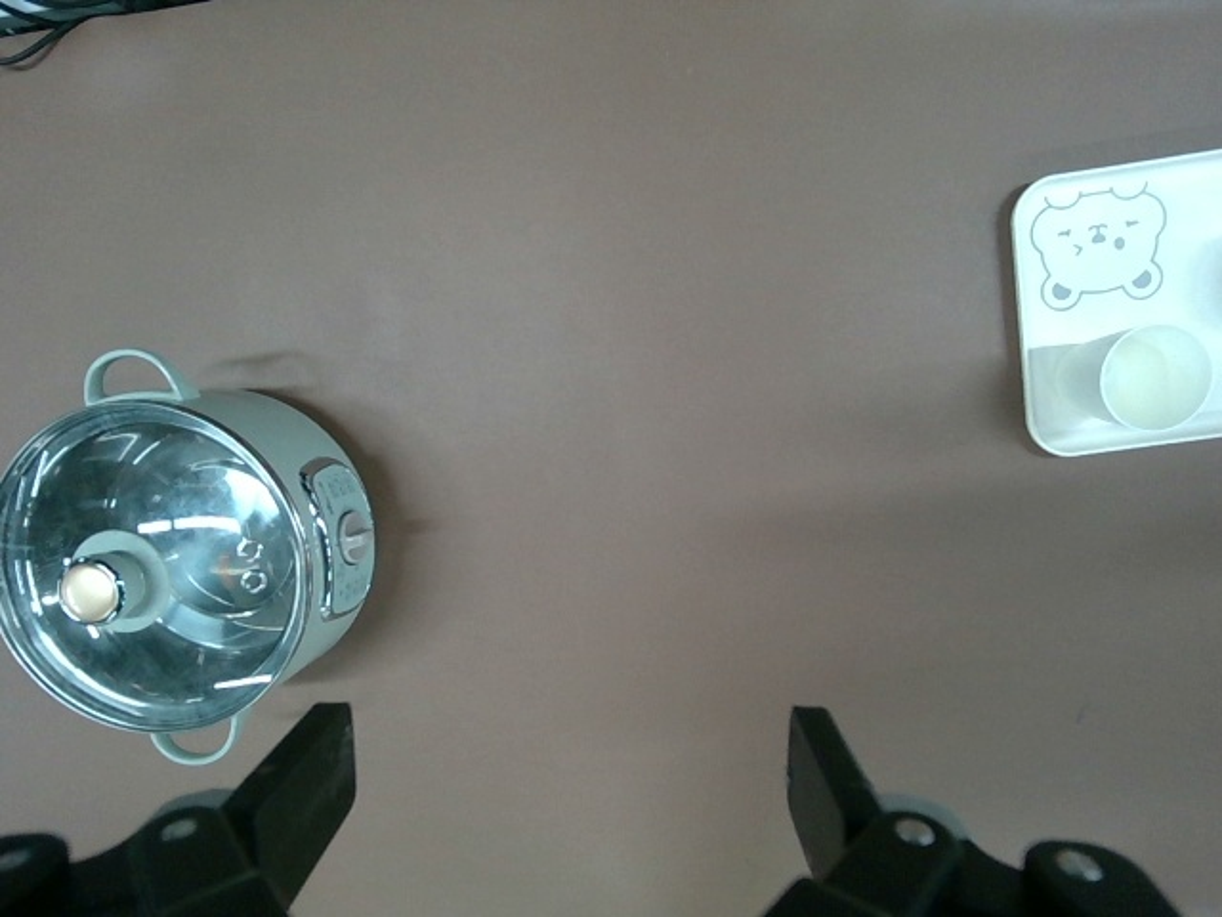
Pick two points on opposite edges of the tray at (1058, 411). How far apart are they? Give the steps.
Actual size: about 22.2 cm
Edges: (1113, 168), (1136, 447)
Apparent size = sqrt((1136 - 1113)^2 + (447 - 168)^2) = 280 px
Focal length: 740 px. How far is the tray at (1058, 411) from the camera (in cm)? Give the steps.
Depth = focal length * actual size / apparent size = 740 * 22.2 / 280 = 58.7 cm
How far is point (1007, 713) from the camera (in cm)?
63.2
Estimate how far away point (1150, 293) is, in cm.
58.4
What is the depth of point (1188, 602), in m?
0.612
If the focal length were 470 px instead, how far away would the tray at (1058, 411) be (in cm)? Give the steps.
Depth = focal length * actual size / apparent size = 470 * 22.2 / 280 = 37.3 cm
